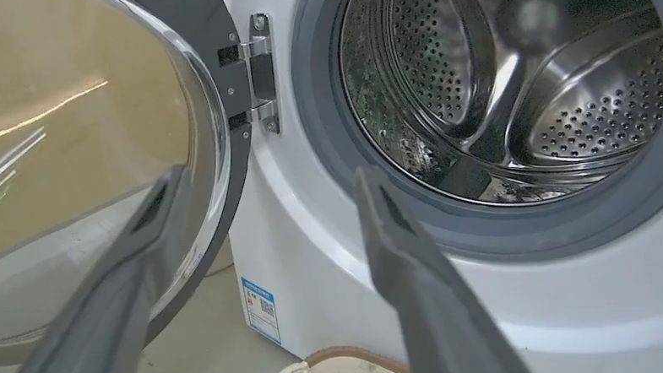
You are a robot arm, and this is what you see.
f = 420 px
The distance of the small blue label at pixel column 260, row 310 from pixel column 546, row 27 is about 622 millimeters.
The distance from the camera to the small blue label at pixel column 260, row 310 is 690 millimeters.
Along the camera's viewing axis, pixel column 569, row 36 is 635 millimeters out.
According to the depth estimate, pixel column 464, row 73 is 739 millimeters from the camera.
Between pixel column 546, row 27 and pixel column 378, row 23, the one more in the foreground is pixel column 546, row 27.
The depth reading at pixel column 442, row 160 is 777 millimeters.
